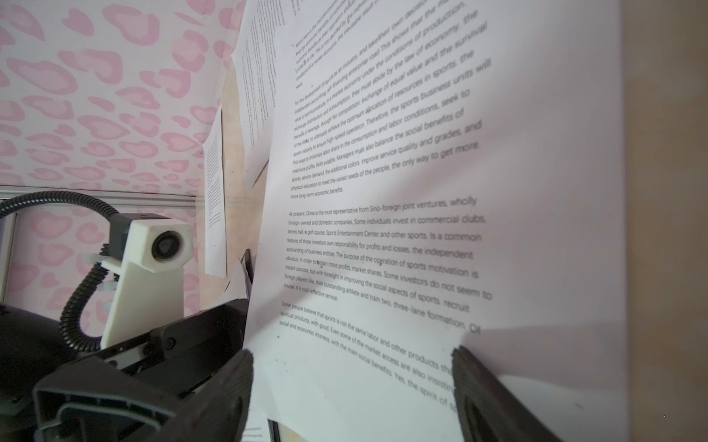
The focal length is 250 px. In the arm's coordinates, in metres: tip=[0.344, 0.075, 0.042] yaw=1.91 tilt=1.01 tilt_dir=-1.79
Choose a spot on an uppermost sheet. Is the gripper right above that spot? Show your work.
Uppermost sheet: pixel (443, 226)
Where the gripper would land: (408, 337)
Gap right in the image ~ 0.017 m
Gap up in the image ~ 0.049 m
Image right, in the arm's axes = (cos(yaw), sin(yaw)) = (cos(1.91), sin(1.91)) = (-0.333, 0.943)
Image up, in the arm's axes = (-sin(yaw), cos(yaw)) = (-0.943, -0.333)
Move = gap right * image right + gap up * image up = 0.017 * (-0.333, 0.943) + 0.049 * (-0.943, -0.333) = (-0.052, 0.000) m
New position = tip + move = (0.344, 0.075) + (-0.052, 0.000) = (0.292, 0.075) m
Distance to move = sqrt((-0.052)**2 + 0.000**2) = 0.052 m
Lined up (within 0.02 m)? 0.052 >= 0.02, so no
